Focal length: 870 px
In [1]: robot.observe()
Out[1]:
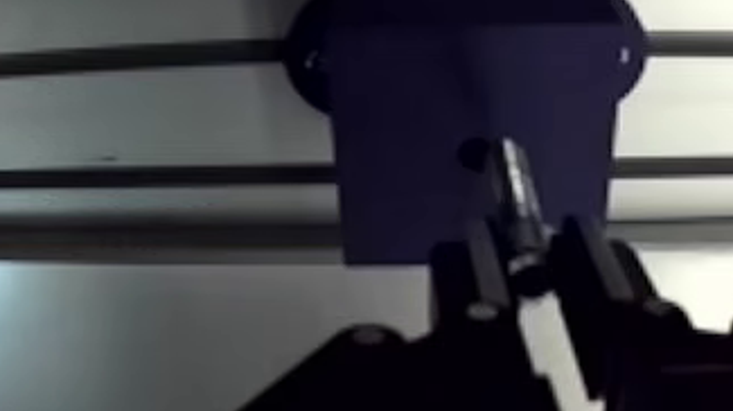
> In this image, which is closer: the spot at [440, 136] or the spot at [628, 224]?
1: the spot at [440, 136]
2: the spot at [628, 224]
1
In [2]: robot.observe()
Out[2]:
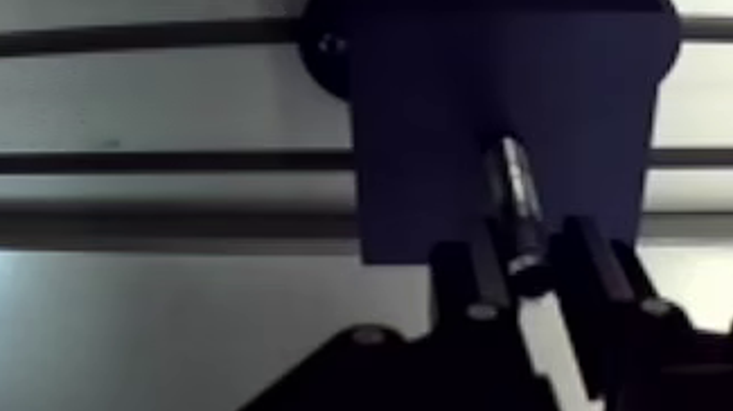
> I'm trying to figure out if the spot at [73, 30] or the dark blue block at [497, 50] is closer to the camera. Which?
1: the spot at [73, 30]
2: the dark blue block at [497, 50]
2
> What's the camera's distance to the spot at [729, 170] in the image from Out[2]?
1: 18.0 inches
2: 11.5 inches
2
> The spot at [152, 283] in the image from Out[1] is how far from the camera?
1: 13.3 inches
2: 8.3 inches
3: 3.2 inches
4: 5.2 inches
1
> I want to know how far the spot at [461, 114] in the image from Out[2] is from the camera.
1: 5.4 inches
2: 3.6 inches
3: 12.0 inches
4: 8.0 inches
4
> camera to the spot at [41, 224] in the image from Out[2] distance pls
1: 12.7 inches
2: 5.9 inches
1
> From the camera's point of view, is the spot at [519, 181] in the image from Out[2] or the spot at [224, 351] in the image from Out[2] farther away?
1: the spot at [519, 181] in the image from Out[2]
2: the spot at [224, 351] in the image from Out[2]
2
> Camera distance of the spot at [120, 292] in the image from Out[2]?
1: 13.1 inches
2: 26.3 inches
1
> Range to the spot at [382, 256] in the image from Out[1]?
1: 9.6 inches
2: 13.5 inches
1
